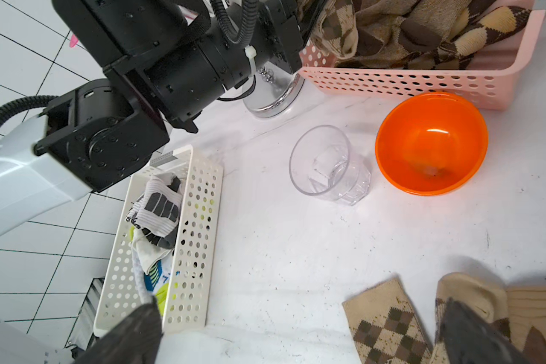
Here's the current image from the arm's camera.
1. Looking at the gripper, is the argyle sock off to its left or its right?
Right, judging by the image.
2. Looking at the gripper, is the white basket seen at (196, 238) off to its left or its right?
Left, judging by the image.
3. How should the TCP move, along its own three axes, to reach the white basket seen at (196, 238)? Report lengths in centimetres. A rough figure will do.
Shift 18 cm left, 24 cm down and 31 cm forward.
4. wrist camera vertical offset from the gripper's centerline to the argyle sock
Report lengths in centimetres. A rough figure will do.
Estimate: 22 cm down.
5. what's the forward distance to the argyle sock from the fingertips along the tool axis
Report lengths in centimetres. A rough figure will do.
The argyle sock is 14 cm ahead.
